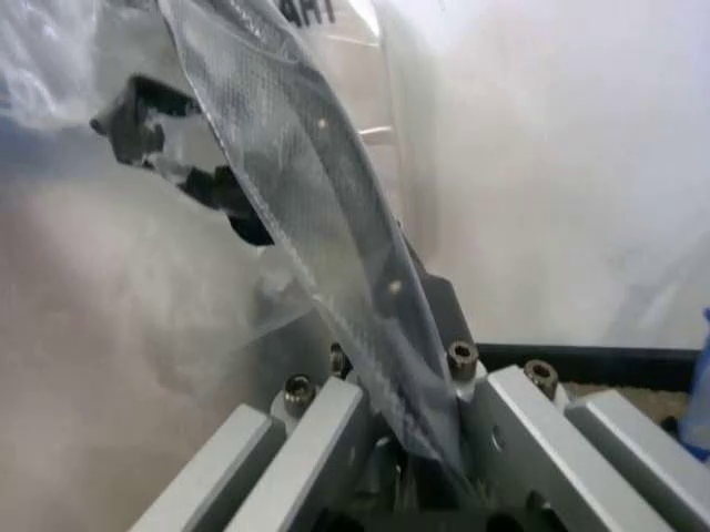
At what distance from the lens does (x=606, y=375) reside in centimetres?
47.0

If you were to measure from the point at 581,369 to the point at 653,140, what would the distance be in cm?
24.6

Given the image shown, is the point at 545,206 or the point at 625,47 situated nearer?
the point at 625,47

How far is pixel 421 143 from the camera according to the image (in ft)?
1.35

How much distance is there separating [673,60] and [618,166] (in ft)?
0.25

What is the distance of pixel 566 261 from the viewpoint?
16.48 inches

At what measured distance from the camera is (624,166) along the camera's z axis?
1.149 feet

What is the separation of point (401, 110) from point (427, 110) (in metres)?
0.03

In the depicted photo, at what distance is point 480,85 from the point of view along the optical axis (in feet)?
1.18

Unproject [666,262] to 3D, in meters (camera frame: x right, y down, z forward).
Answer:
(0.338, -0.009, 0.380)

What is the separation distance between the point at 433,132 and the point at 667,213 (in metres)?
0.24

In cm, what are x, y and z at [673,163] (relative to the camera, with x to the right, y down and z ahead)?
(30.5, -7.8, 33.4)

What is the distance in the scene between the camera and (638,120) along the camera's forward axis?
0.33 metres

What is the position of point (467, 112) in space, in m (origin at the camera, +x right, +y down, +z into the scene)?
(0.123, -0.127, 0.378)

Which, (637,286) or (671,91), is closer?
(671,91)

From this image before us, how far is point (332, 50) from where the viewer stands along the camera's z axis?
1.251 ft

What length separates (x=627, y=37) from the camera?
30.2cm

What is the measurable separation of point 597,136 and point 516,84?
8.7 cm

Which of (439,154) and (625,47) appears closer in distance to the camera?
(625,47)

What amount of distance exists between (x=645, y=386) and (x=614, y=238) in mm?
176

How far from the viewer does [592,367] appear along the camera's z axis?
0.47 meters
